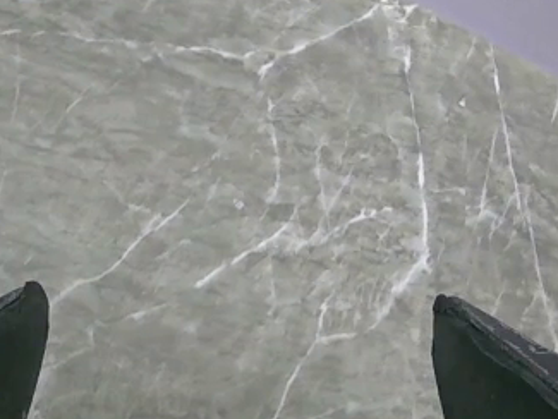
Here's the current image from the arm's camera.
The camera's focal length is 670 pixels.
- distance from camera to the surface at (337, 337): 426 millimeters
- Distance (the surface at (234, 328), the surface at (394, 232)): 151 millimeters
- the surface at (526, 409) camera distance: 96 millimeters
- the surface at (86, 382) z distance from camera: 346 millimeters
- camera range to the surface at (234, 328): 398 millimeters
